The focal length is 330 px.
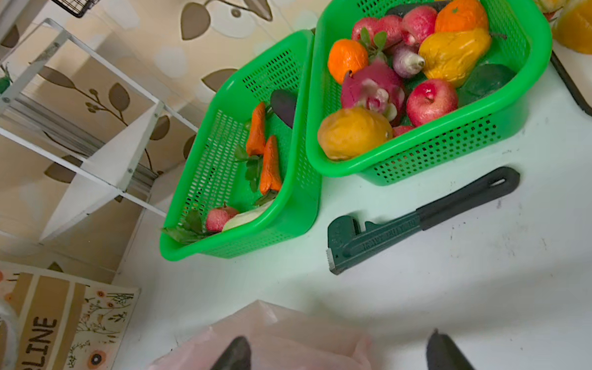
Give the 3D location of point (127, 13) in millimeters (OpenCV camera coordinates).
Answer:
(-306, -299, 646)

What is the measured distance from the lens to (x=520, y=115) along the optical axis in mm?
298

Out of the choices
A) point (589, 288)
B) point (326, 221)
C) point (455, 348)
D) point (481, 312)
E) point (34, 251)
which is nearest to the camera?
point (455, 348)

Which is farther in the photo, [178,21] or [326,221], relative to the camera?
[178,21]

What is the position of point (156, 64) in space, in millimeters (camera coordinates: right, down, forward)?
(-283, -237, 725)

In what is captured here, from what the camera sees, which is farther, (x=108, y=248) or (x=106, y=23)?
(x=108, y=248)

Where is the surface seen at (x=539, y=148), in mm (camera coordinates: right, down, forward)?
(244, -35, 302)

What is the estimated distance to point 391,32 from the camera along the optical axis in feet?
1.551

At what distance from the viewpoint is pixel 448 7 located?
401mm

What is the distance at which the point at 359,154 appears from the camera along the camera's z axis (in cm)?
34.0

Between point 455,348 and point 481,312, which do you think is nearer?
point 455,348

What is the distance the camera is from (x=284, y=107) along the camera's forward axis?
1.931 feet

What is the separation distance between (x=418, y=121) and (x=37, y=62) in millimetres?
556

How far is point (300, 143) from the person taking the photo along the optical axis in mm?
423

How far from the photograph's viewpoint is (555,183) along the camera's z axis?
27.9 cm

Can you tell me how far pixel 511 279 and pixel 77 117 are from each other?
960 millimetres

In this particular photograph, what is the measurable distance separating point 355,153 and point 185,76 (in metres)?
0.531

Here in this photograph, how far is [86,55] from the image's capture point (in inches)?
29.06

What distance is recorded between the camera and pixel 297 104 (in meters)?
0.460

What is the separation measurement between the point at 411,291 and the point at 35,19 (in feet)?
2.617

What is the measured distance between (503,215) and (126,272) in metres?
0.770

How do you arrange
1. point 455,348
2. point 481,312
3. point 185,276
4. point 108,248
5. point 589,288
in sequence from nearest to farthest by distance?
point 455,348 < point 589,288 < point 481,312 < point 185,276 < point 108,248

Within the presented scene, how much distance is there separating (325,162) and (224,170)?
325 mm
